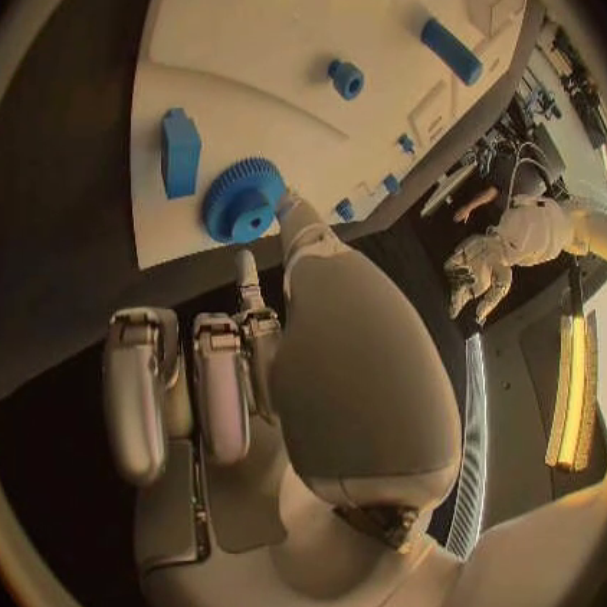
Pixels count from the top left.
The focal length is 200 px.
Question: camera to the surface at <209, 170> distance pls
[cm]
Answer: About 9.3 centimetres

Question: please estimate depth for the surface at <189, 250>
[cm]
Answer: About 13.7 centimetres

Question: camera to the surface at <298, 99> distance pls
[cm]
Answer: About 7.5 centimetres

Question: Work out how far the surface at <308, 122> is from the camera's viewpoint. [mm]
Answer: About 104 millimetres

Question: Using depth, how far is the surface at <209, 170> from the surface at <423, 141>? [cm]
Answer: About 27.0 centimetres

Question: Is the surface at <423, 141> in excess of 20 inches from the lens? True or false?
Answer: False

